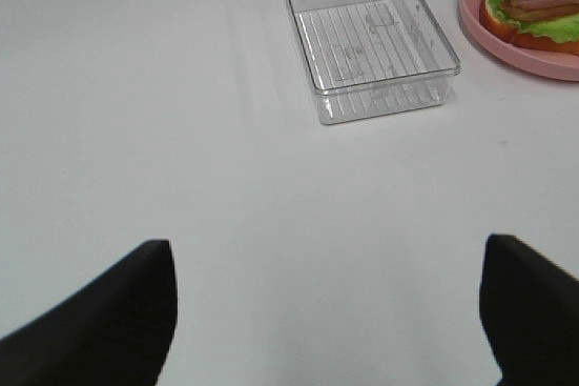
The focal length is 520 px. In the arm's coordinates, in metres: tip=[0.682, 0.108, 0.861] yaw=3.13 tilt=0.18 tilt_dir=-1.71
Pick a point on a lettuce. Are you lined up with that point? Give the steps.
Lettuce: at (573, 27)
Going straight down, the gripper lands at: (311, 110)
Error right in the picture: about 0.221 m
Error up in the picture: about 0.068 m
Picture right, in the arm's axes = (cos(yaw), sin(yaw)) = (cos(3.13), sin(3.13)) = (-1.000, 0.012)
Picture up, in the arm's axes = (-sin(yaw), cos(yaw)) = (-0.012, -1.000)
Move = error right * picture right + error up * picture up = 0.221 * (-1.000, 0.012) + 0.068 * (-0.012, -1.000) = (-0.222, -0.065) m
Goal = tip + move = (0.682, 0.108) + (-0.222, -0.065) = (0.460, 0.043) m
Distance to move = sqrt((-0.222)^2 + (-0.065)^2) = 0.231 m
Lined up (within 0.02 m)? 0.231 >= 0.02, so no
